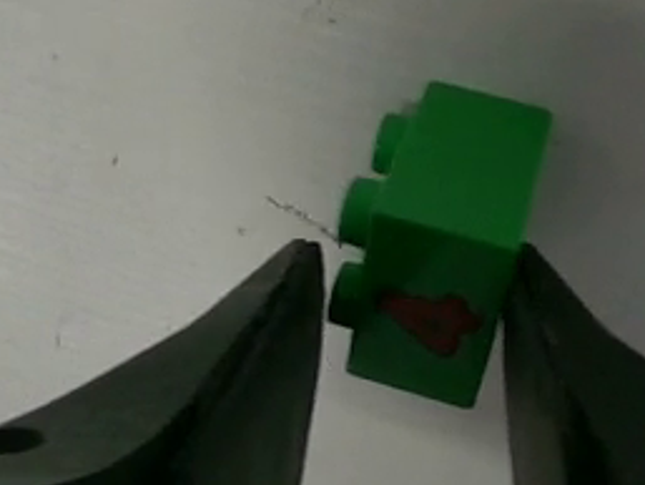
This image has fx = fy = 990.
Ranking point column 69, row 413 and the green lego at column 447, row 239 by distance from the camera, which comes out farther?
The green lego at column 447, row 239

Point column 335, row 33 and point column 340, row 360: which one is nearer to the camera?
Point column 335, row 33

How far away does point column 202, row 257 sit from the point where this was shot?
184 millimeters

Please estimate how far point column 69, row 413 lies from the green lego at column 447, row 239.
53 millimeters

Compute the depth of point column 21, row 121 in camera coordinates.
175 millimeters

